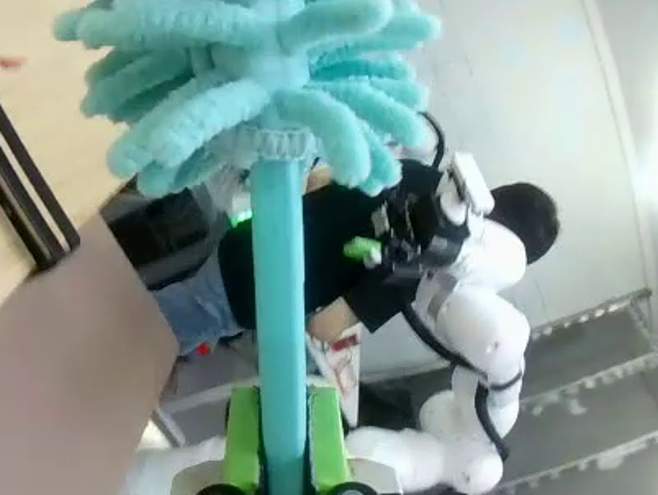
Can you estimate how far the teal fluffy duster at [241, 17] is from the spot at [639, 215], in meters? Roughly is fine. Roughly 4.0 m
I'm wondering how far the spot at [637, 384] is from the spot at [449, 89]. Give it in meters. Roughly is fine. Roughly 2.1 m
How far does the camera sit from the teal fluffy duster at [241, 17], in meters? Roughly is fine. Roughly 0.1 m
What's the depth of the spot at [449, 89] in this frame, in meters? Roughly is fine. Roughly 3.3 m
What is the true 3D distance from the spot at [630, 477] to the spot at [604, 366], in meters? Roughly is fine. Roughly 0.9 m
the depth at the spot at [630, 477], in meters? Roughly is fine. Roughly 2.8 m
